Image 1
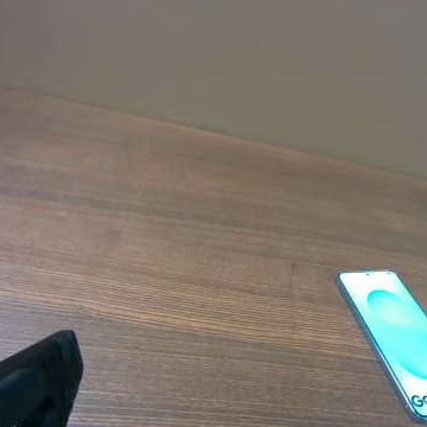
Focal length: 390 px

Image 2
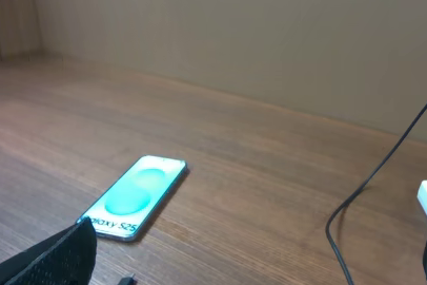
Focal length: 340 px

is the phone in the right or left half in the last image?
Left.

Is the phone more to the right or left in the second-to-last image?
Right.

